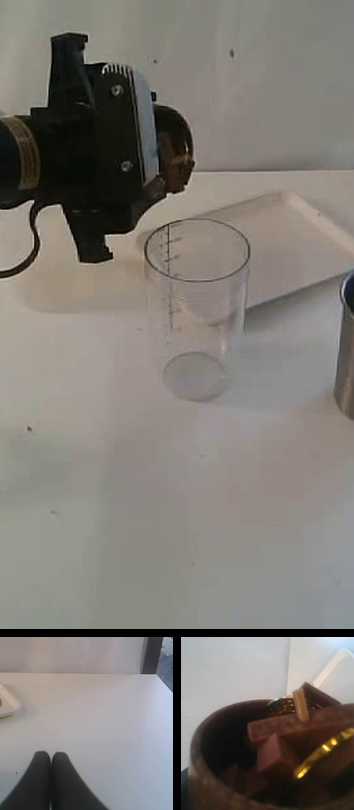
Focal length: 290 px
Depth to the surface at (96, 695), please.

65 cm

How far from the camera would you say the surface at (98, 682) is?

71 cm

Tell me if the surface at (167, 722) is farther away than the surface at (172, 776). Answer yes or no.

yes

For this image, is the surface at (130, 794) less than 20 cm away from the camera? Answer yes or no.

no

Tell me the distance from the camera to the surface at (95, 774).

42 cm

